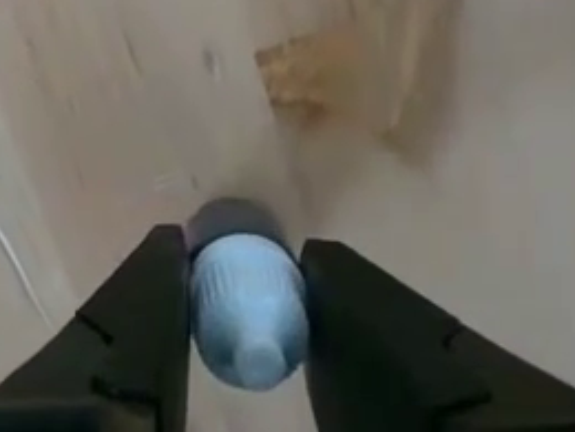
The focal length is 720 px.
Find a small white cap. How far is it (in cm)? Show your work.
Location: (248, 282)
Endpoints: (245, 235), (253, 388)
Apparent size = √((253 − 245)² + (388 − 235)²) = 153 px
Physical size ≈ 2.2 cm
Depth = focal length × physical size / apparent size = 720 × 2.2 / 153 = 10.4 cm
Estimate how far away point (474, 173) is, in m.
0.136
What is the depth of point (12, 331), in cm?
13.1
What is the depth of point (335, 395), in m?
0.090
